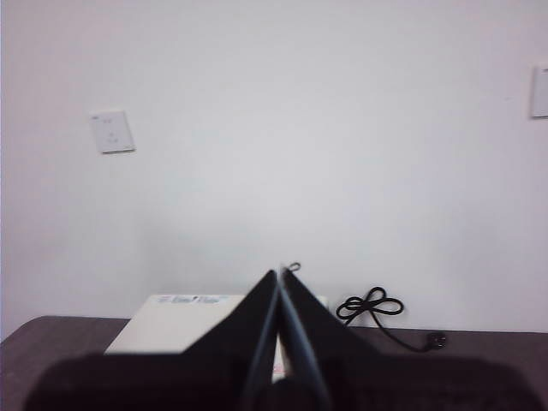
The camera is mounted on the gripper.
In terms of distance to the camera, between the spot at pixel column 357, row 148 and the spot at pixel column 112, row 163 the larger belongs to the spot at pixel column 112, row 163.
In terms of distance to the camera, between the spot at pixel column 39, row 241 and the spot at pixel column 348, row 258 the larger belongs to the spot at pixel column 39, row 241.
In terms of distance to the camera, between the spot at pixel column 122, row 328 and the spot at pixel column 389, row 66 the larger belongs to the spot at pixel column 122, row 328.
The spot at pixel column 74, row 36 appears at a camera distance of 78.9 centimeters.
Taking depth into account, the spot at pixel column 74, row 36 and the spot at pixel column 348, row 258 are 74.0 centimeters apart.
